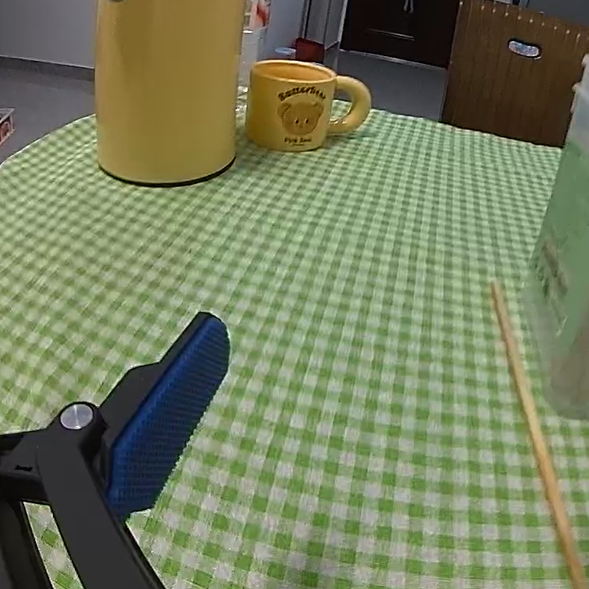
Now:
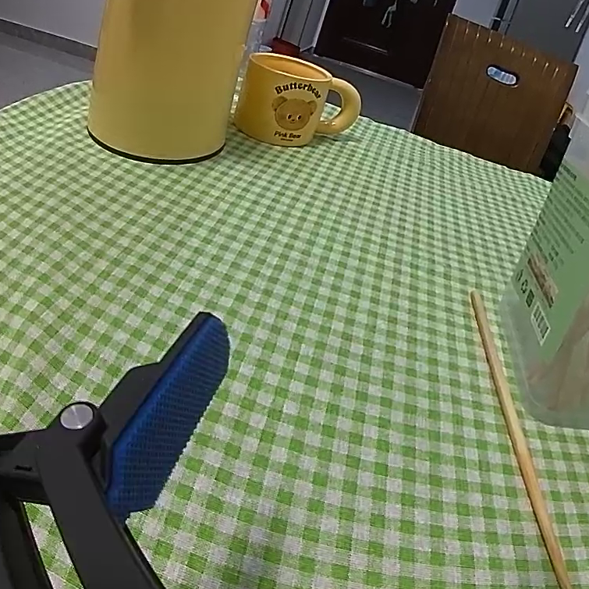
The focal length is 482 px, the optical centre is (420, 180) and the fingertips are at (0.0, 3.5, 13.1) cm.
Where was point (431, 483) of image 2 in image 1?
[442, 491]
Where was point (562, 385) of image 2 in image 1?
[583, 376]
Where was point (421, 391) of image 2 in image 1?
[434, 394]
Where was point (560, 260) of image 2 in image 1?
[569, 245]
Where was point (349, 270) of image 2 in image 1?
[361, 273]
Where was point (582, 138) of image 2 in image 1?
[582, 112]
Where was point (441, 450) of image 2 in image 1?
[454, 455]
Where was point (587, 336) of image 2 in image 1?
out of view
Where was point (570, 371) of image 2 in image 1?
out of view
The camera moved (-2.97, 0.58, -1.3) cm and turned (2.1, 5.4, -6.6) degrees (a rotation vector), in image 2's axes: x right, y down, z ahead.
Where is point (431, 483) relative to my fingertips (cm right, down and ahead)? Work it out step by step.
Match in image 1: (442, 491)
Lens distortion: too large to triangulate
Depth ≈ 19.7 cm
Right of the camera ≈ 0.5 cm
Down from the camera ≈ 14.5 cm
Offset = (right, down, depth) - fingertips = (0.5, 14.5, 19.7) - (0.0, 3.5, 13.1) = (0.5, 11.0, 6.6) cm
Between the fingers? no
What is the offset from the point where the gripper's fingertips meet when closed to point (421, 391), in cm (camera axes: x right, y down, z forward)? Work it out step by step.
Match in image 1: (434, 394)
Lens distortion: significant, but it mostly cancels in the depth
Corrected for the turn = (434, 394) rotated by (-2.1, -5.4, 6.6) degrees = (362, 414)
Parallax in x = 362 - 421 = -59 px
Pixels from centre = 362 - 420 = -58 px
Depth = (focal length * move right - pixels from centre * move ahead) / parallax = (482 * (-2.97) - (-58) * (-1.3)) / (-59) = (-1431.54 - 75.4) / (-59) = -1506.94 / (-59) = 25.5 cm
Right of the camera ≈ 0.1 cm
Down from the camera ≈ 12.0 cm
Offset = (right, down, depth) - fingertips = (0.1, 12.0, 25.5) - (0.0, 3.5, 13.1) = (0.1, 8.5, 12.4) cm
Between the fingers? no
